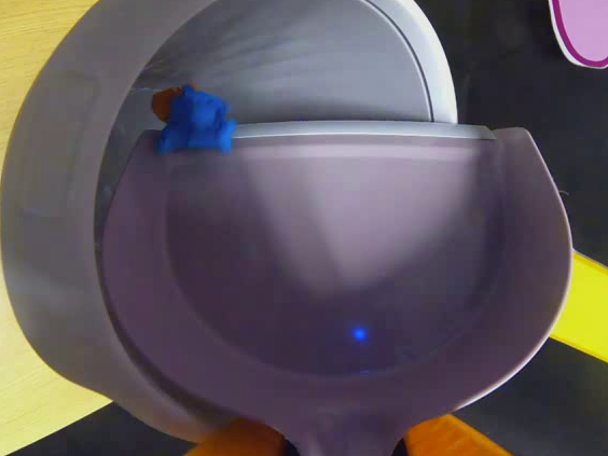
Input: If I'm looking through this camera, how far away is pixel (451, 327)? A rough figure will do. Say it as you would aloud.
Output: fourteen centimetres
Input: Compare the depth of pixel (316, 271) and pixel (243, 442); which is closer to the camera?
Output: pixel (243, 442)
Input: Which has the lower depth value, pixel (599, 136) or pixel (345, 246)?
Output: pixel (345, 246)
